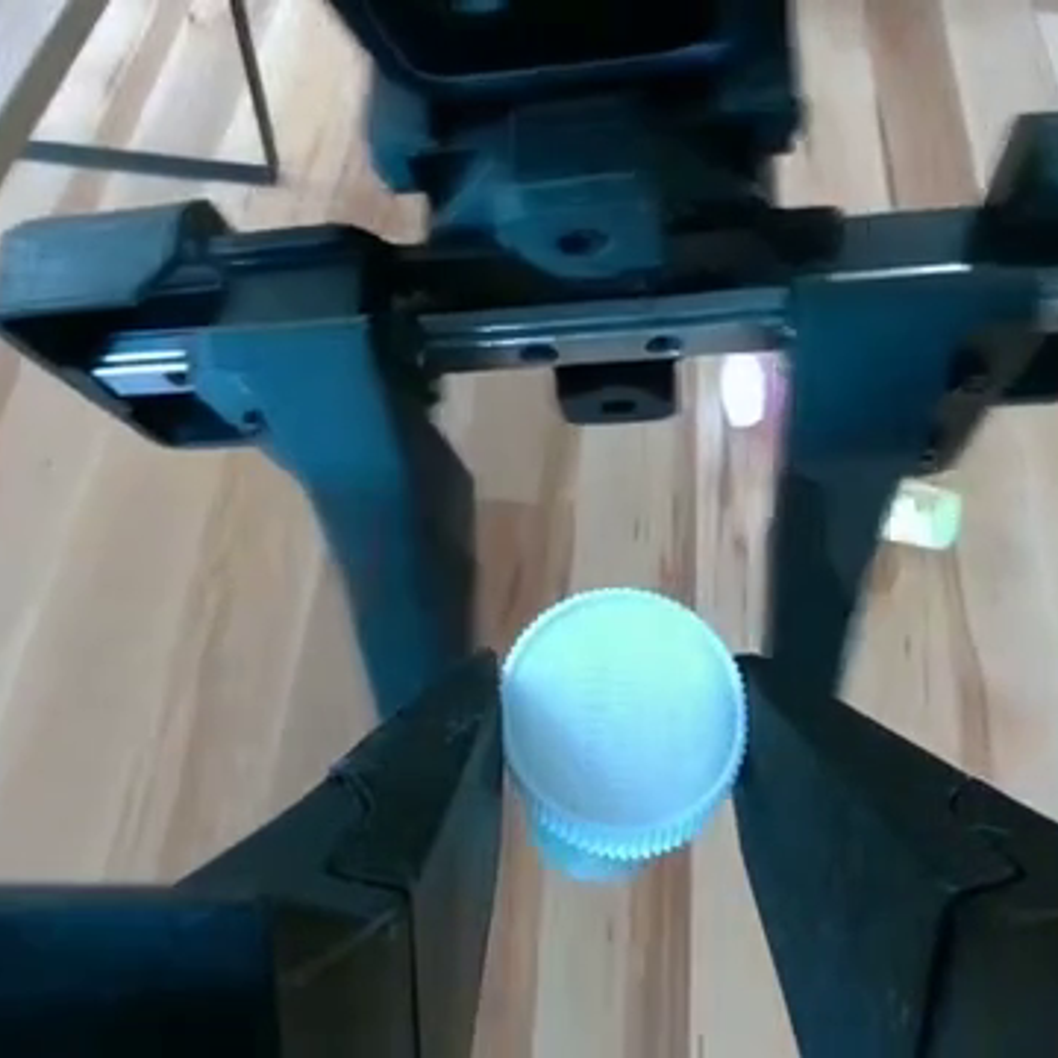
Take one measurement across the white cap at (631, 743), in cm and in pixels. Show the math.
Physical size: about 2.8 cm
Opposite edges: (579, 594), (668, 849)
Size in the image = sqrt((668 - 579)^2 + (849 - 594)^2) = 270 px
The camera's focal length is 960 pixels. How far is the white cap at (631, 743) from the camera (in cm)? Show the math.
Depth = focal length * physical size / size in the image = 960 * 2.8 / 270 = 10.0 cm
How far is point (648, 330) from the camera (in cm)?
13.5
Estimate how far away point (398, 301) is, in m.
0.140
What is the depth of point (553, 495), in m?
0.349
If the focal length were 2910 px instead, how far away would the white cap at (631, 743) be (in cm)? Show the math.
Depth = focal length * physical size / size in the image = 2910 * 2.8 / 270 = 30.2 cm
